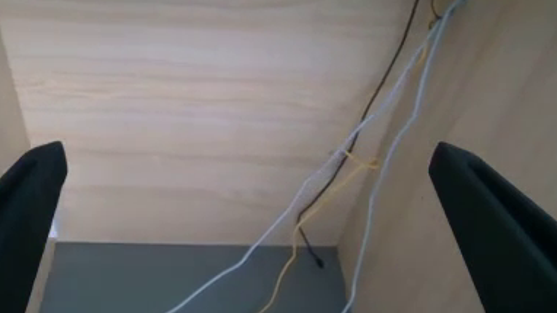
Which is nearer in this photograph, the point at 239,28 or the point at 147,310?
the point at 239,28

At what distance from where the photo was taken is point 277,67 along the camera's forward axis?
0.892 meters

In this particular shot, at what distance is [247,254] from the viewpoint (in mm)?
1203

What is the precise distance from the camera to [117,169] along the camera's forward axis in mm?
1000

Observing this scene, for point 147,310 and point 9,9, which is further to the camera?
point 147,310

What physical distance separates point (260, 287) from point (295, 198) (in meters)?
0.228

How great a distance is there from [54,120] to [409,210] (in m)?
0.680

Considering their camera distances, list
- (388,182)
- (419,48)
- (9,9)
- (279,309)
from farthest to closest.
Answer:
(279,309), (388,182), (419,48), (9,9)

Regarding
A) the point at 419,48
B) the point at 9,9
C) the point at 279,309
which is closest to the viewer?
the point at 9,9

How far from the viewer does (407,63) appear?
906mm

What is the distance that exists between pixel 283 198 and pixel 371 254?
222mm

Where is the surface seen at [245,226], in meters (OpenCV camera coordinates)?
(-0.079, 0.174, 1.176)

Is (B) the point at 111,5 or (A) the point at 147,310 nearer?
(B) the point at 111,5

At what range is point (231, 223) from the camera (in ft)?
3.819

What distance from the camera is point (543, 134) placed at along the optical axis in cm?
62.9

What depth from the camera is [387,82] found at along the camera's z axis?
934 millimetres

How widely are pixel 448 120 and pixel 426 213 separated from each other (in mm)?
163

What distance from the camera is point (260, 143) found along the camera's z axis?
39.62 inches

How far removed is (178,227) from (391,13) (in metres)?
0.656

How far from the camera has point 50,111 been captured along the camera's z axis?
881 millimetres

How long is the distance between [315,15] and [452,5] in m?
0.207

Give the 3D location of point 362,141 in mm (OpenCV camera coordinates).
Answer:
(168, -25, 1034)

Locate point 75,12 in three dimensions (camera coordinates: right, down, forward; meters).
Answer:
(-0.324, -0.230, 0.765)
